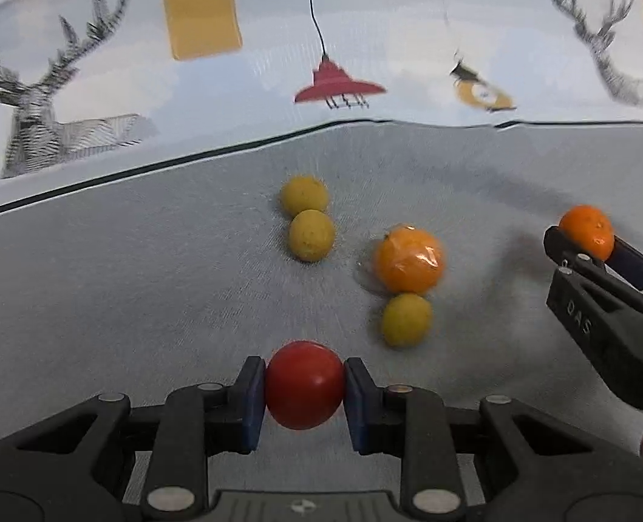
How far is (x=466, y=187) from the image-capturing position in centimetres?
29.8

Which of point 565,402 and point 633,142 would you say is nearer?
point 565,402

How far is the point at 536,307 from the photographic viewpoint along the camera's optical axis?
0.254 metres

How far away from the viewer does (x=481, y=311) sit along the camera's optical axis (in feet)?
0.818

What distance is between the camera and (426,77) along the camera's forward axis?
37.3 cm

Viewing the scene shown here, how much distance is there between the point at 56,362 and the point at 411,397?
0.633ft

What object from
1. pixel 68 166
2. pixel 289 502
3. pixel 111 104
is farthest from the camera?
pixel 111 104

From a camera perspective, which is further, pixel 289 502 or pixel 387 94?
pixel 387 94

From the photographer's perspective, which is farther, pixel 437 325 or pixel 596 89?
pixel 596 89

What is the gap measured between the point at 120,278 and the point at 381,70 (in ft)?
0.906

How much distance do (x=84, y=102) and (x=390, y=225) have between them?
0.839 feet

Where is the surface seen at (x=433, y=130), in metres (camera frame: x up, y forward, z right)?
(0.099, 0.325, 0.085)

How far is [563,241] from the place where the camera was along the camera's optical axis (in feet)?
0.748

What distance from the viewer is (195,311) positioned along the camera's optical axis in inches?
9.16

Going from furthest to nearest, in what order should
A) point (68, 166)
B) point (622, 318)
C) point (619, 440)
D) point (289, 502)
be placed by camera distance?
point (68, 166) > point (619, 440) > point (622, 318) > point (289, 502)

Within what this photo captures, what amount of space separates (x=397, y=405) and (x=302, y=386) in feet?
0.116

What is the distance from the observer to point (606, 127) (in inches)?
14.94

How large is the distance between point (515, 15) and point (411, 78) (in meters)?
0.169

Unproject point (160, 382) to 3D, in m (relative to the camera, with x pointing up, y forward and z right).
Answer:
(-0.061, 0.209, -0.080)

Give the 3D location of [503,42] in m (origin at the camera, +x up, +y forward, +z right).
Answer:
(0.226, 0.404, 0.191)

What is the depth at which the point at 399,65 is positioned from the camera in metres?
0.375

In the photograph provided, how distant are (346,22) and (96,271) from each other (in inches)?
11.71

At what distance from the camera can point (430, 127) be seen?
1.074 feet
